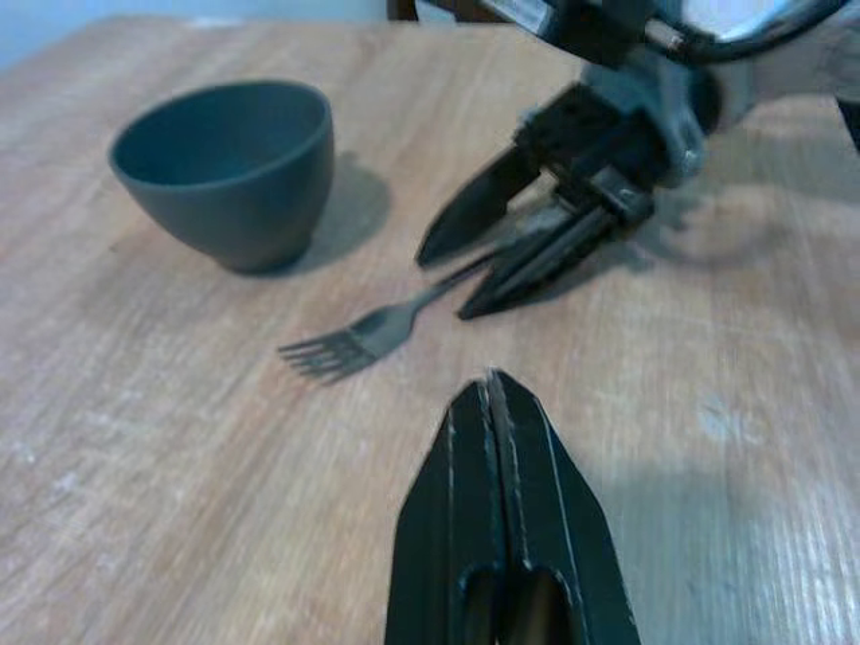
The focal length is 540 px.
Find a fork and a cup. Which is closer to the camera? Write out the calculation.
Fork: pixel (332, 356), depth ≈ 22.6 cm
Cup: pixel (229, 164), depth ≈ 27.6 cm
Depths: 22.6 < 27.6
Answer: fork
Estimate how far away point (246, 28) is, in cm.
50.4
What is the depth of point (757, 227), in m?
0.27
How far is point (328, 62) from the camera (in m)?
0.44
